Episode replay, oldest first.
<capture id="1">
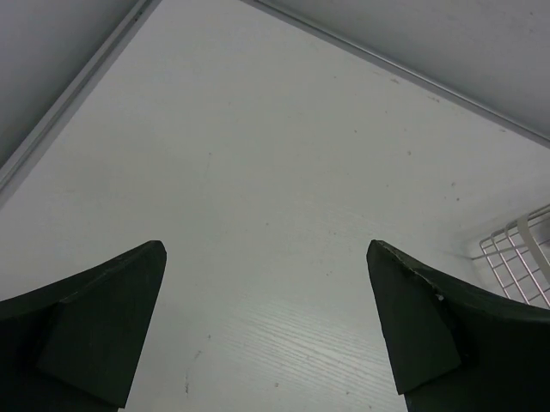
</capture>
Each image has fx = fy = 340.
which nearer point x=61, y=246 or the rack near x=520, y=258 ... Point x=61, y=246
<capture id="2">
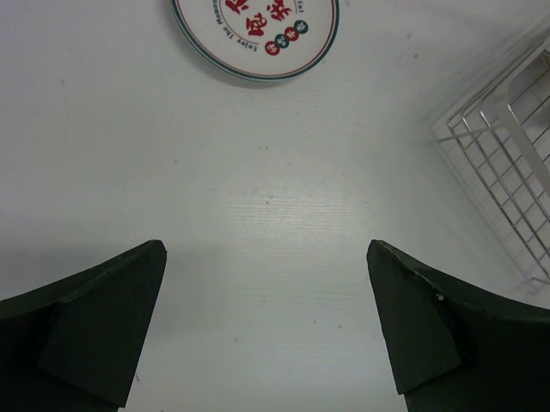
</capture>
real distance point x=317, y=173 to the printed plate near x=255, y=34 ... 15.6 cm
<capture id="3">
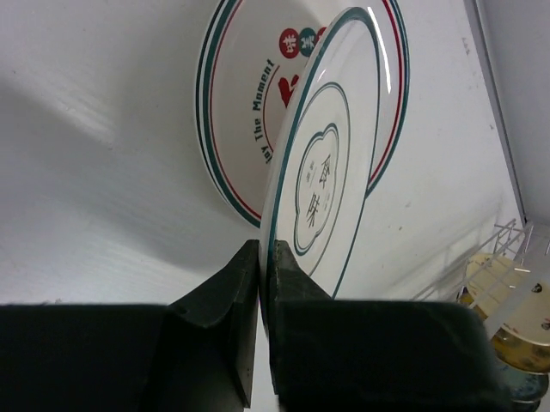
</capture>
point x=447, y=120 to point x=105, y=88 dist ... 33.6 cm
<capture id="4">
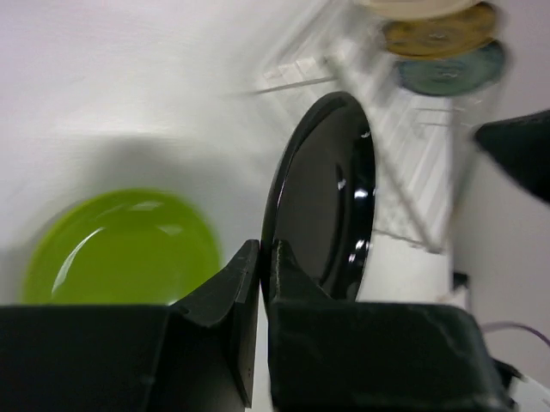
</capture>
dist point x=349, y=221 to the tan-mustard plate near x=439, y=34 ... 34.5 cm
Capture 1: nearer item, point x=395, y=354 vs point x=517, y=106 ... Point x=395, y=354
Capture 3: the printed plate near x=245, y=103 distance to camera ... 18.3 cm
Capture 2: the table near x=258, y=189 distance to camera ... 34.4 cm
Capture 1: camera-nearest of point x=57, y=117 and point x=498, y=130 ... Point x=57, y=117
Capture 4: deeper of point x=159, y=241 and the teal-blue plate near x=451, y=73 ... The teal-blue plate near x=451, y=73
